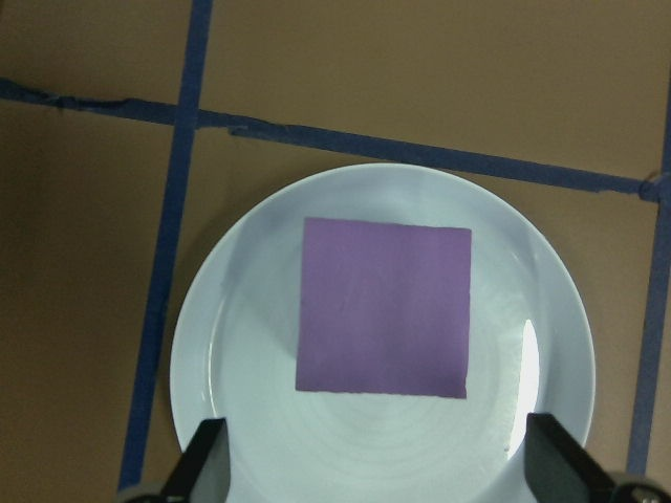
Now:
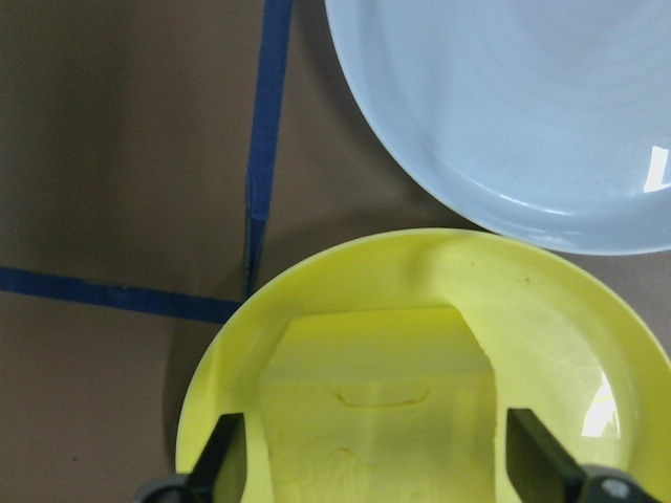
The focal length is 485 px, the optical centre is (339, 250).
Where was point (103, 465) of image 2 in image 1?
out of view
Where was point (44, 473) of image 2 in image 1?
out of view
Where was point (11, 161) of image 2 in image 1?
out of view
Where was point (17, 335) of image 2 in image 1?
out of view
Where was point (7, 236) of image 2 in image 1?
out of view
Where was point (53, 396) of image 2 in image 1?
out of view
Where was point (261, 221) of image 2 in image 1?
out of view
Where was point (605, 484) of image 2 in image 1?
on the gripper
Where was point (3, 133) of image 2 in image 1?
out of view
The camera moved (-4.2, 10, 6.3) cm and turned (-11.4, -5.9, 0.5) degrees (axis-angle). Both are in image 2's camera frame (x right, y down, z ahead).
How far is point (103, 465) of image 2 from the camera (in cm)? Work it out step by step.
Same point in image 1: out of view, so can't triangulate
Estimated depth ≈ 21.3 cm
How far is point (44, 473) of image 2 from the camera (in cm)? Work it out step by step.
Same point in image 1: out of view, so can't triangulate
Estimated depth ≈ 21.5 cm
